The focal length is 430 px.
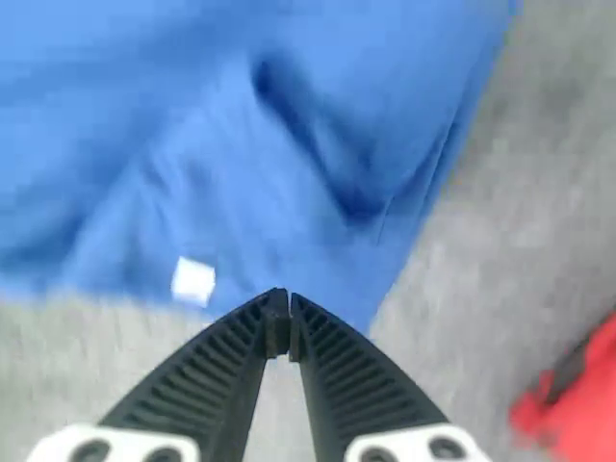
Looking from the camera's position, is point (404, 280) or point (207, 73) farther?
point (404, 280)

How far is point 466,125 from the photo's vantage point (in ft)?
0.511

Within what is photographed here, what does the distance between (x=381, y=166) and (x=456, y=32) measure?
0.160 feet

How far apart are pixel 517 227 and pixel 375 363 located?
0.103 m

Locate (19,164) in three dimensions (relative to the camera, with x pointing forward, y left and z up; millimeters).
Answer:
(163, 112, 25)

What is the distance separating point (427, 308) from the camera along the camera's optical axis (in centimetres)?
18.5

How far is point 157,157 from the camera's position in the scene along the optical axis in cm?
16.4

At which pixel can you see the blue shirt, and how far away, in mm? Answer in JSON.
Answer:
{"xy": [242, 126], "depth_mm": 157}

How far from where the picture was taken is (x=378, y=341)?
0.191m

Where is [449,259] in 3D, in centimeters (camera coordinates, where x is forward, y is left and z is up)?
(17.8, -5.4, -1.1)

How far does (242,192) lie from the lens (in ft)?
0.540

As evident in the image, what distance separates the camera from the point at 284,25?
0.145 metres

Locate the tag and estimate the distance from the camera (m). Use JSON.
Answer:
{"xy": [193, 279], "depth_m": 0.179}

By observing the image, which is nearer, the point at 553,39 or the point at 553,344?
the point at 553,39

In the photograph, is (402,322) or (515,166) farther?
(402,322)

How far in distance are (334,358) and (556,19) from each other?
13.4 centimetres

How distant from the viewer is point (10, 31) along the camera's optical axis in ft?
0.479

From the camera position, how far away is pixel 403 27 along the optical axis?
5.49 inches
